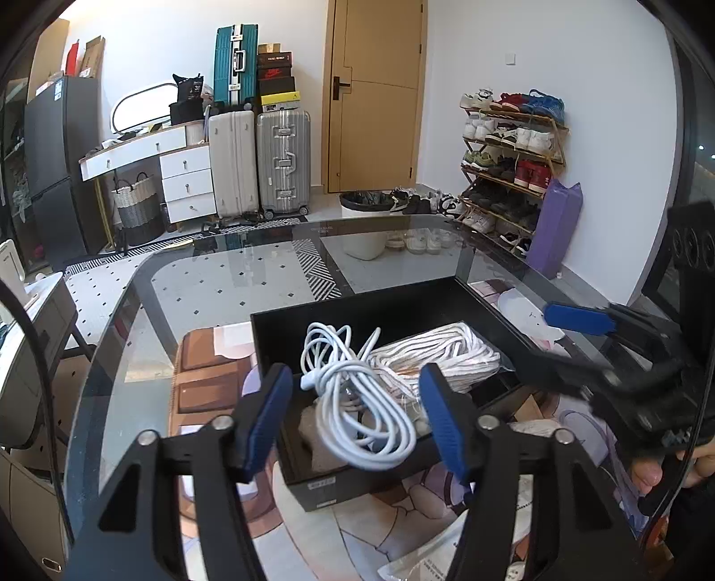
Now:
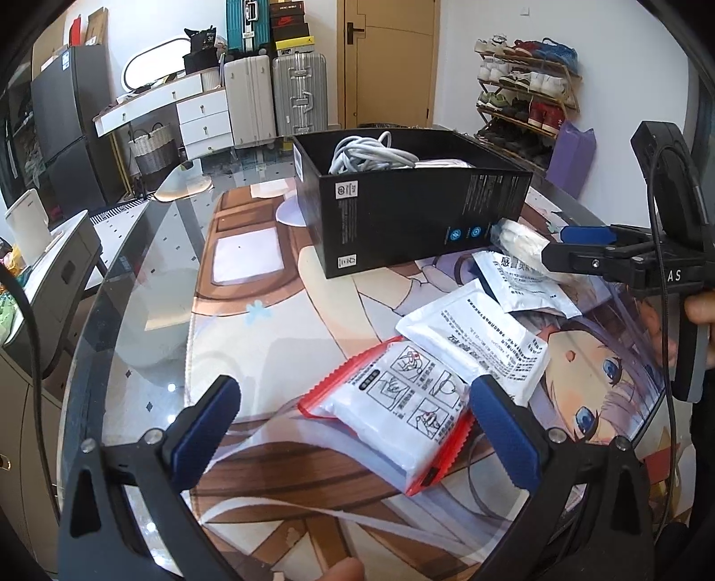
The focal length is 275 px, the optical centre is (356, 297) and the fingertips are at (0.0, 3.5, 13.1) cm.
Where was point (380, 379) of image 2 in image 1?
out of view
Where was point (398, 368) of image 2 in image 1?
out of view
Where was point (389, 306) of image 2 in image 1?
[372, 544]
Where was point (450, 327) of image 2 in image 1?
[431, 574]
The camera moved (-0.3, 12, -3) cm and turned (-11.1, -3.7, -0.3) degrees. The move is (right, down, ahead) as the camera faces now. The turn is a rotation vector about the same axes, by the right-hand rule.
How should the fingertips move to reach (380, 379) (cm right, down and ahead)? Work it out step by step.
Same point in image 1: out of view, so can't triangulate
Depth ≈ 11.1 cm
Right of the camera = (x - centre x) * depth / focal length = (380 - 356) * 11.1 / 275 = 1.0 cm
Down from the camera = (y - centre y) * depth / focal length = (379 - 297) * 11.1 / 275 = 3.3 cm
From the fingertips = (right, down, depth) - fingertips = (1.0, 3.3, 11.1) - (0.0, 3.5, 13.1) = (1.0, -0.2, -2.0) cm
Would the fingertips close on that exact spot? yes
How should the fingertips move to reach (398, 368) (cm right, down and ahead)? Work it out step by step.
Same point in image 1: out of view, so can't triangulate
Depth ≈ 11.5 cm
Right of the camera = (x - centre x) * depth / focal length = (398 - 356) * 11.5 / 275 = 1.8 cm
Down from the camera = (y - centre y) * depth / focal length = (368 - 297) * 11.5 / 275 = 3.0 cm
From the fingertips = (right, down, depth) - fingertips = (1.8, 3.0, 11.5) - (0.0, 3.5, 13.1) = (1.8, -0.5, -1.6) cm
Would the fingertips close on that exact spot? yes
